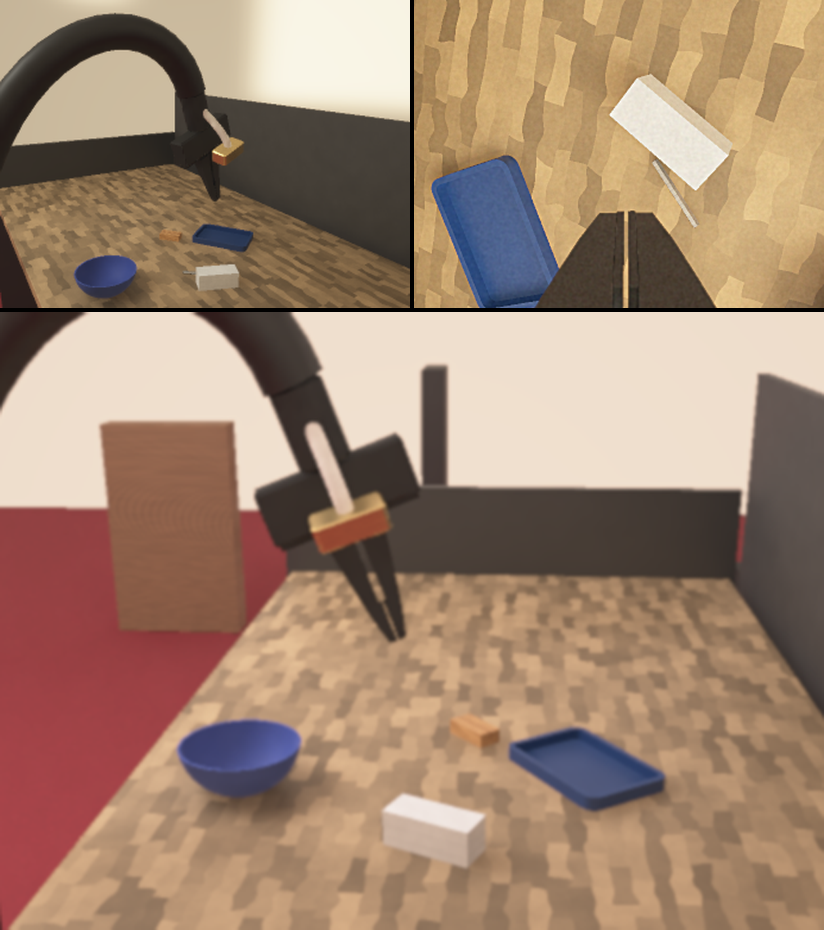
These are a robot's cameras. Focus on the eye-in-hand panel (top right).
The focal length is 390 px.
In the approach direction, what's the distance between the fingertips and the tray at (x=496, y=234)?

roughly 0.292 m

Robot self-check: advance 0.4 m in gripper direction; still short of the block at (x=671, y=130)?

no

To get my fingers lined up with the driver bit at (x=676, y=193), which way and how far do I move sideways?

right: 0.044 m

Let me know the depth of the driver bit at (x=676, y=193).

roughly 0.358 m

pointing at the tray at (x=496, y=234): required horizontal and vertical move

left: 0.145 m; down: 0.155 m

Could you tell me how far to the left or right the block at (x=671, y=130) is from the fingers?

right: 0.035 m

